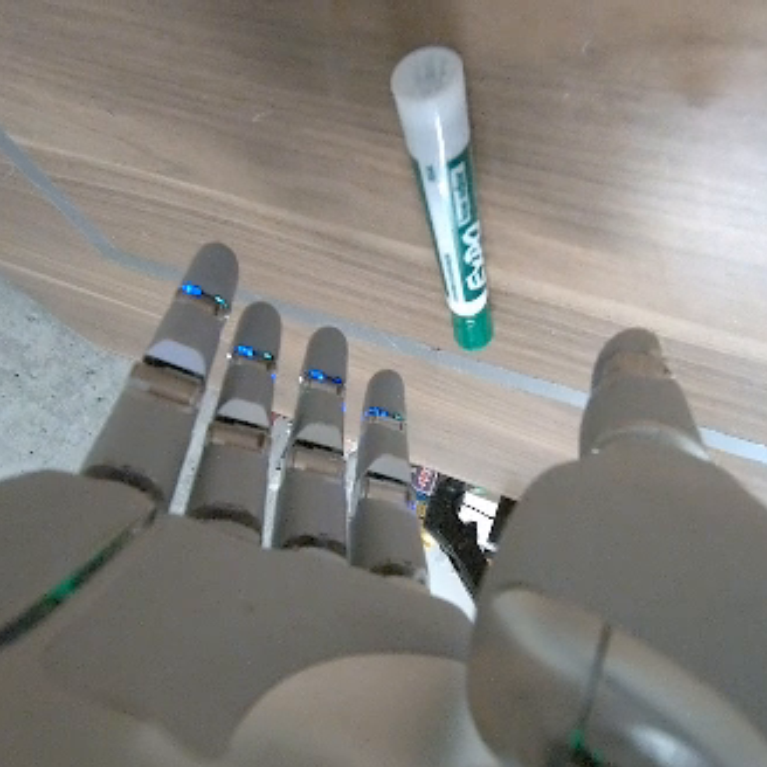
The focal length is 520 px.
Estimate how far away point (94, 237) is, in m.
0.328
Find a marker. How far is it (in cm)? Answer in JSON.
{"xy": [429, 80], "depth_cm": 13.1}
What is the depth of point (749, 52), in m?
0.109
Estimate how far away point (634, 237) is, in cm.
16.4
